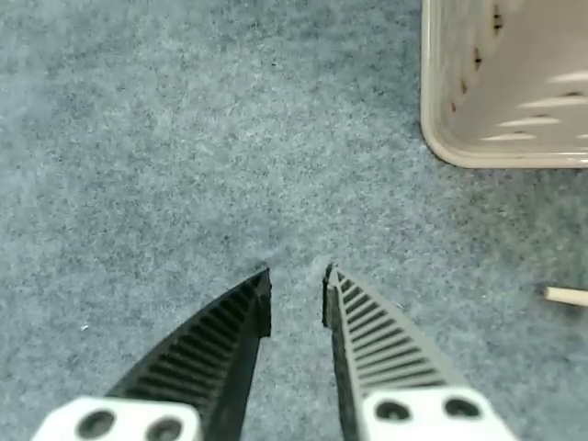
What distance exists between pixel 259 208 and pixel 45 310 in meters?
0.102

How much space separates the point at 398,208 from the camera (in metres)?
0.153

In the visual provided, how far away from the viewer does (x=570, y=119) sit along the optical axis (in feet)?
0.340

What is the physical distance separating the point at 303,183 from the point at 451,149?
54 mm

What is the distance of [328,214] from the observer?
0.157m

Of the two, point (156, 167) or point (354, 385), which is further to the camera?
point (156, 167)

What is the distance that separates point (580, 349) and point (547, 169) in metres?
0.062

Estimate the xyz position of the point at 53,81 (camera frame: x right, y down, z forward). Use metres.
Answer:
(-0.106, -0.062, 0.183)

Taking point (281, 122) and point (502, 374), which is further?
point (281, 122)

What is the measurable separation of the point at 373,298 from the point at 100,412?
0.226ft

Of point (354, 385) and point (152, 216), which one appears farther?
point (152, 216)

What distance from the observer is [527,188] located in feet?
0.477

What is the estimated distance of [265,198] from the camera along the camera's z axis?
162 millimetres

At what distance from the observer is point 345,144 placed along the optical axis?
0.158 m

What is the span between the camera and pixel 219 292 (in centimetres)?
16.2

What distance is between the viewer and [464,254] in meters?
0.147

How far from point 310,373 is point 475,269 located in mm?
70

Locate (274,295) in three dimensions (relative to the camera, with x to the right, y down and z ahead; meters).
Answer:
(-0.008, 0.028, 0.158)

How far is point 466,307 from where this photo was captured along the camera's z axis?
5.73 inches

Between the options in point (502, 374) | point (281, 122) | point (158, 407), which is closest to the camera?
point (158, 407)

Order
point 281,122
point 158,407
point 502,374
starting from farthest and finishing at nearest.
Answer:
point 281,122, point 502,374, point 158,407

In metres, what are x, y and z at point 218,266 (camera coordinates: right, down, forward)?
(-0.030, 0.018, 0.163)

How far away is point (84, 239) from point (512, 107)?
0.163 meters
